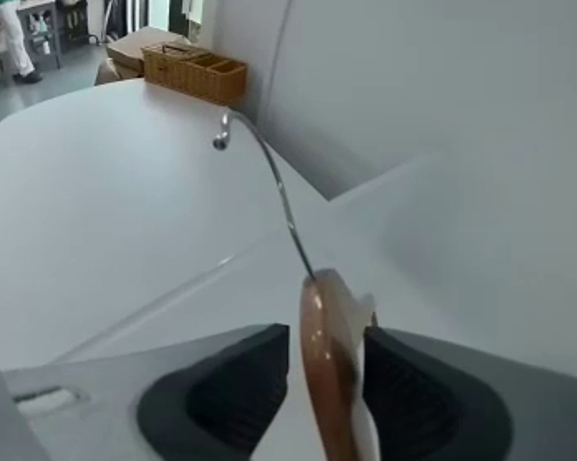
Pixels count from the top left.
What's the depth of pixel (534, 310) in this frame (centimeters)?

~37.5 cm

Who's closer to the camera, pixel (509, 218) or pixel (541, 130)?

pixel (541, 130)

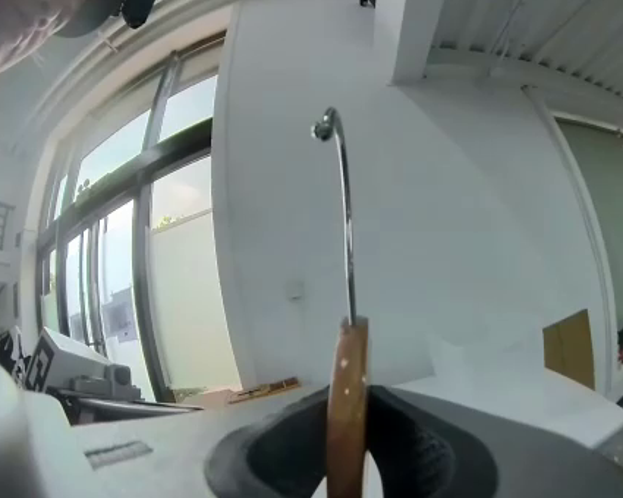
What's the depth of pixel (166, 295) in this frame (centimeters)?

~158.9 cm

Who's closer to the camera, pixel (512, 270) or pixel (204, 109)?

pixel (512, 270)

